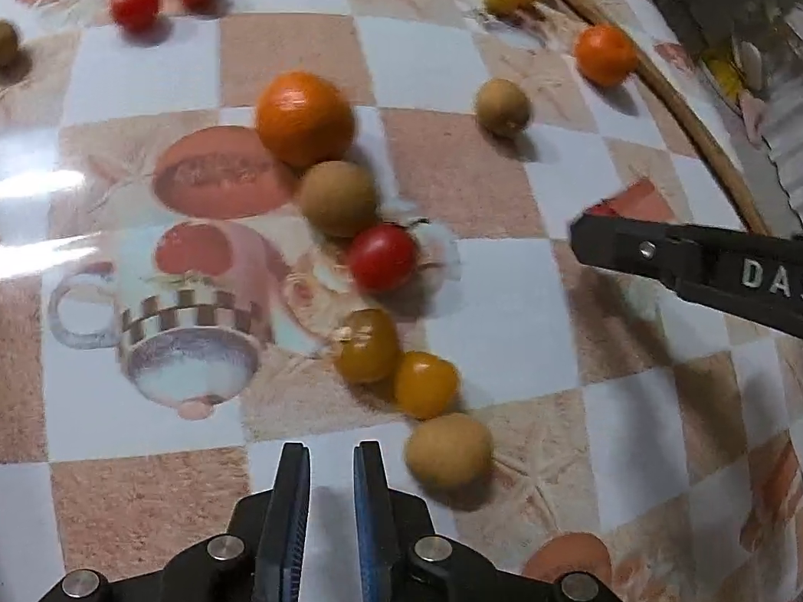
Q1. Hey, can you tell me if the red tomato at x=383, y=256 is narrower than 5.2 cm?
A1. Yep.

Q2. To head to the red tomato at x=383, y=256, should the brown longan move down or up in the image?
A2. up

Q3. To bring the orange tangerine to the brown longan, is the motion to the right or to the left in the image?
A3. right

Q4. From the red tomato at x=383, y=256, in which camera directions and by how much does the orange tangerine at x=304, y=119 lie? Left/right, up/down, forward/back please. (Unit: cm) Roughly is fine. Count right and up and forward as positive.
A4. -2, 4, -1

